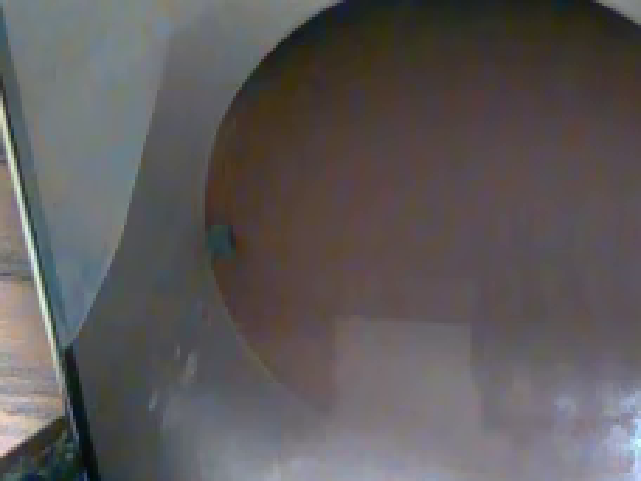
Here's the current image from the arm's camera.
Give me the depth of the point at (631, 369). (in inches)
3.1

Let me know the depth of the point at (102, 237). (in inches)
3.3

How far back from the lens is the point at (158, 271)? (in inches)
3.3

Is the point at (37, 85) out past 2 inches from the camera?
yes

Give me the range from the camera to the point at (217, 74). (in inches)
3.0

How distant is the point at (158, 271) from the point at (37, 85)? (in inches)
0.7

